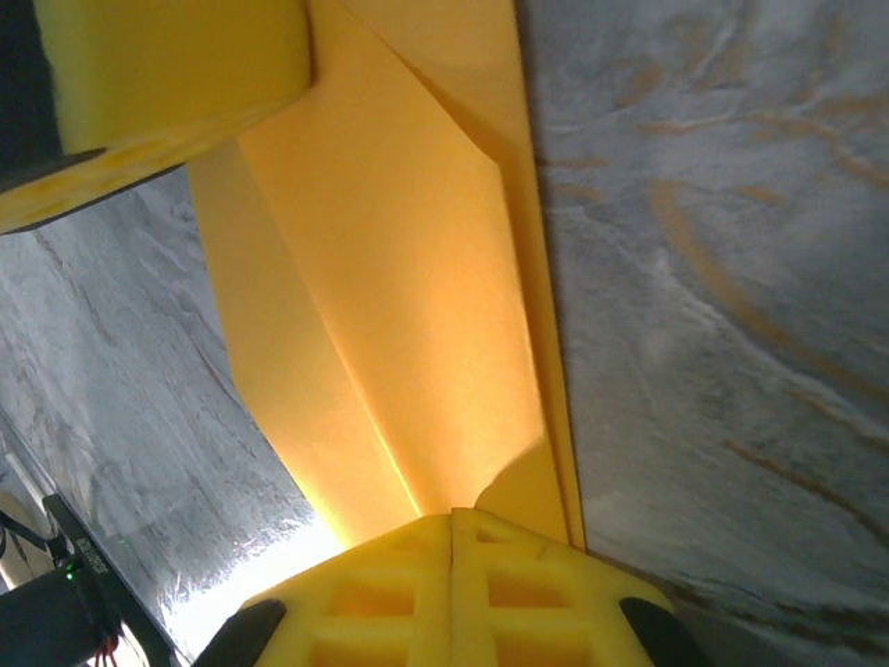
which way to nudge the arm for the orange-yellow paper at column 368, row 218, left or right left
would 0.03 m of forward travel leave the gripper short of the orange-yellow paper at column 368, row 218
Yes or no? no
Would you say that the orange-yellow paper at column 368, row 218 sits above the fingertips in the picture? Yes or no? yes
